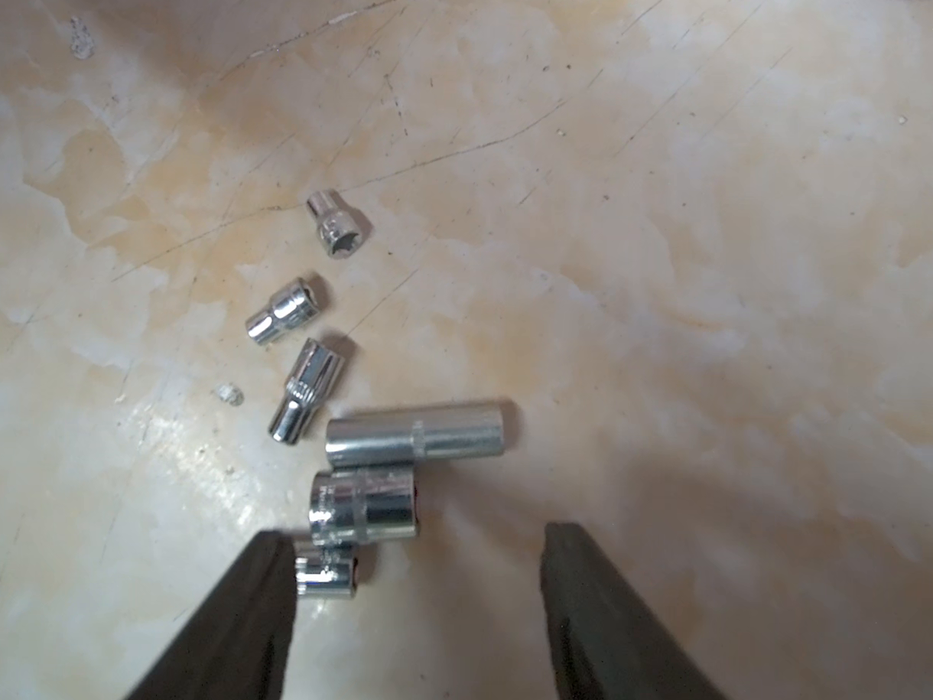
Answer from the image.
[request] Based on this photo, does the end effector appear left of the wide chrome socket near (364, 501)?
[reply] no
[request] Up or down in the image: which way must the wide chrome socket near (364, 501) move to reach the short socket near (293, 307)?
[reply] up
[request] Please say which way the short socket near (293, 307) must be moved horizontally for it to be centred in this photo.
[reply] right
